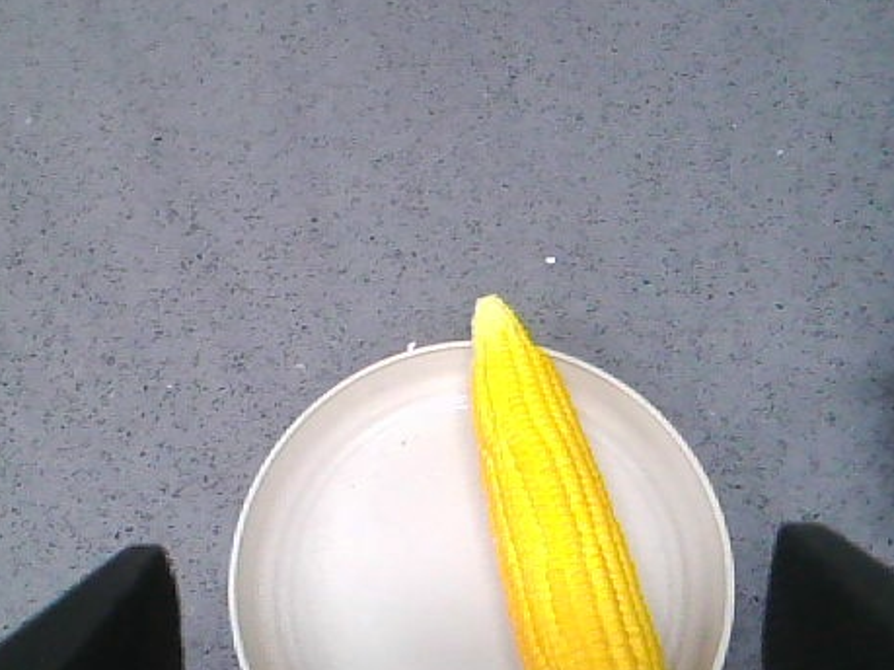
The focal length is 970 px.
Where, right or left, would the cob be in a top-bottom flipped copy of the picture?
right
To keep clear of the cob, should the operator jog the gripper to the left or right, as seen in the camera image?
left
